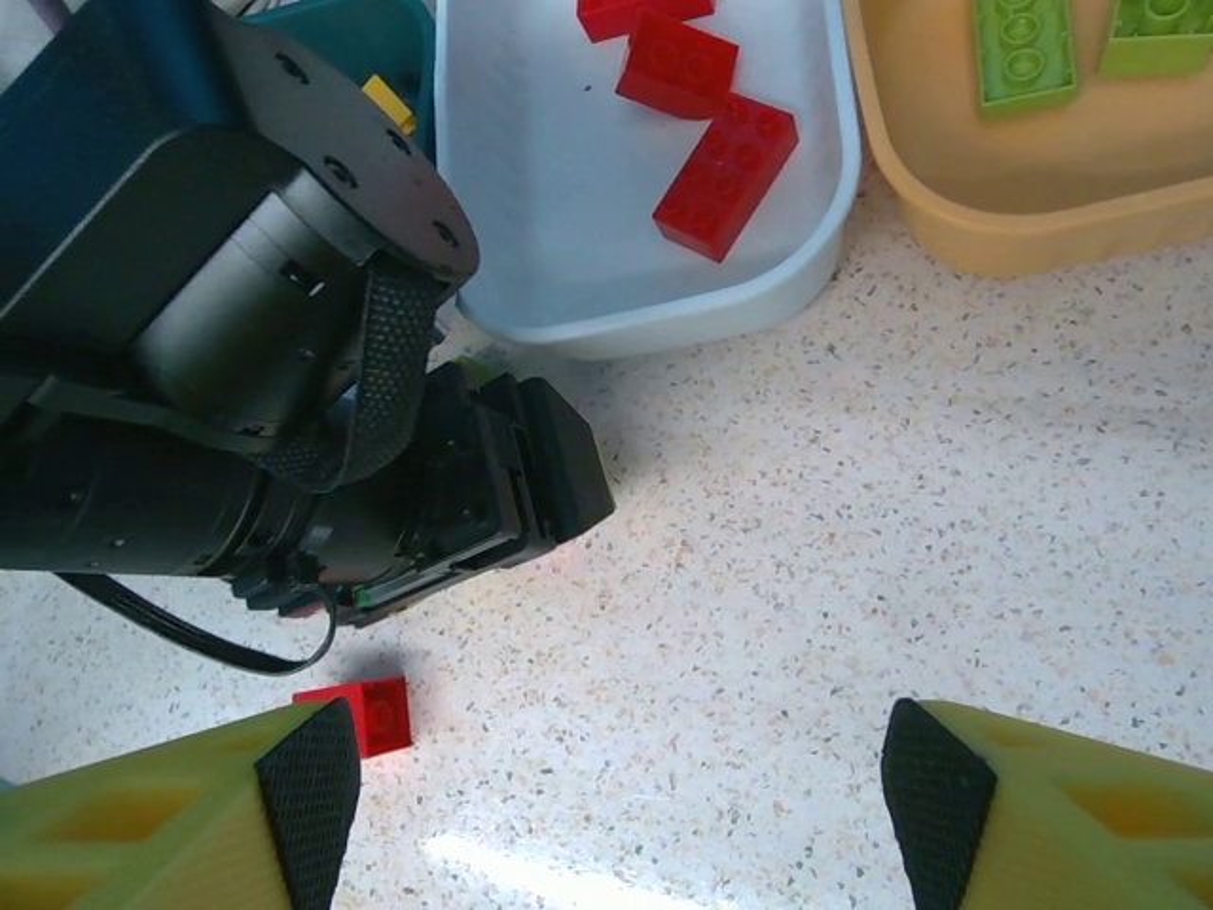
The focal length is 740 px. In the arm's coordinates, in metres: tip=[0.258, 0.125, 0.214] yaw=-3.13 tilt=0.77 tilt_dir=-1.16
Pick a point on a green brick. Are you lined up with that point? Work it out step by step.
Green brick: at (1026, 36)
Going straight down, the gripper lands at: (810, 670)
Offset right in the picture: about 0.101 m
Offset up in the picture: about 0.236 m
Picture right, in the arm's axes = (cos(yaw), sin(yaw)) = (cos(-3.13), sin(-3.13)) = (-1.000, -0.012)
Picture up, in the arm's axes = (-sin(yaw), cos(yaw)) = (0.012, -1.000)
Move = offset right * picture right + offset up * picture up = 0.101 * (-1.000, -0.012) + 0.236 * (0.012, -1.000) = (-0.098, -0.237) m
Goal = tip + move = (0.258, 0.125) + (-0.098, -0.237) = (0.160, -0.112) m
Distance to move = sqrt((-0.098)^2 + (-0.237)^2) = 0.256 m
Lined up (within 0.02 m)? 0.256 >= 0.02, so no
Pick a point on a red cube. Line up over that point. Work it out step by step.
Red cube: at (679, 67)
Going straight down, the gripper lands at: (810, 670)
Offset right in the picture: about -0.034 m
Offset up in the picture: about 0.256 m
Picture right, in the arm's axes = (cos(yaw), sin(yaw)) = (cos(-3.13), sin(-3.13)) = (-1.000, -0.012)
Picture up, in the arm's axes = (-sin(yaw), cos(yaw)) = (0.012, -1.000)
Move = offset right * picture right + offset up * picture up = -0.034 * (-1.000, -0.012) + 0.256 * (0.012, -1.000) = (0.037, -0.256) m
Goal = tip + move = (0.258, 0.125) + (0.037, -0.256) = (0.295, -0.131) m
Distance to move = sqrt(0.037^2 + (-0.256)^2) = 0.259 m
Lined up before the move (within 0.02 m)? 0.259 >= 0.02, so no
